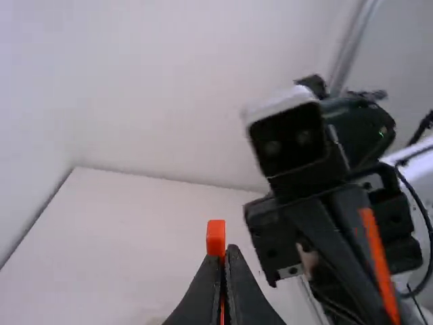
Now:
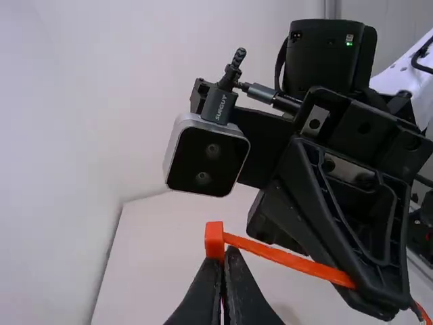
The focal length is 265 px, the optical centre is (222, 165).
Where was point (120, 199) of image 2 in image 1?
[72, 161]
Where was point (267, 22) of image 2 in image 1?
[281, 60]
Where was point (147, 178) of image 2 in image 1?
[110, 151]
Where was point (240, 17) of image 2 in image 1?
[260, 45]
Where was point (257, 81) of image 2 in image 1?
[251, 106]
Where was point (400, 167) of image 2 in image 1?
moved
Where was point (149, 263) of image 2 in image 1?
[82, 237]
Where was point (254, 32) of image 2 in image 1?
[266, 63]
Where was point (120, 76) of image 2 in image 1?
[127, 44]
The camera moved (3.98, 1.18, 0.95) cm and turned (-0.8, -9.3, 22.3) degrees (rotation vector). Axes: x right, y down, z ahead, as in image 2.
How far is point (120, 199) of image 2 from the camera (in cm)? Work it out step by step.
Same point in image 1: (72, 161)
Lens distortion: small
With the camera's turn undone = (72, 161) rotated by (0.8, 9.3, -22.3) degrees = (132, 203)
Parallax in x = 132 - 120 = 12 px
Pixels from centre = 132 - 222 = -90 px
Depth = (focal length × move right - pixels from centre × move ahead) / parallax = (265 × 3.98 - (-90) × 0.95) / 12 = (1054.7 - (-85.5)) / 12 = 1140.2 / 12 = 95.0 cm
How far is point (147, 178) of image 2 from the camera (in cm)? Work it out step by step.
Same point in image 1: (110, 151)
Lens distortion: small
With the camera's turn undone = (110, 151) rotated by (0.8, 9.3, -22.3) degrees = (159, 181)
Parallax in x = 159 - 147 = 12 px
Pixels from centre = 159 - 222 = -63 px
Depth = (focal length × move right - pixels from centre × move ahead) / parallax = (265 × 3.98 - (-63) × 0.95) / 12 = (1054.7 - (-59.85)) / 12 = 1114.55 / 12 = 92.9 cm
